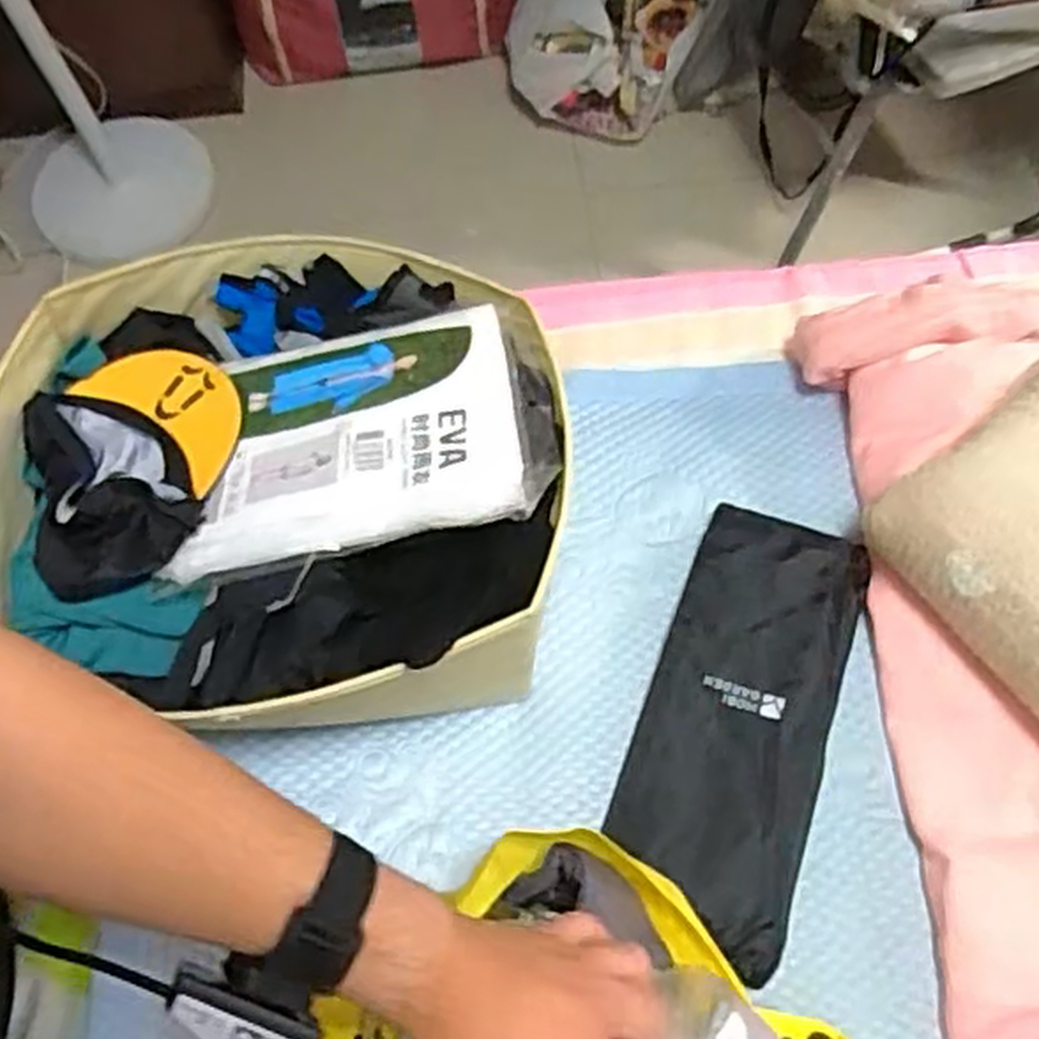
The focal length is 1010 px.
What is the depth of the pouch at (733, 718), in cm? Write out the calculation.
Opposite edges: (846, 537), (742, 984)
True span ≈ 34.1 cm
Span in the image = √((846 - 742)² + (984 - 537)²) = 459 px
Depth = focal length × true span / span in the image = 1010 × 34.1 / 459 = 75.0 cm
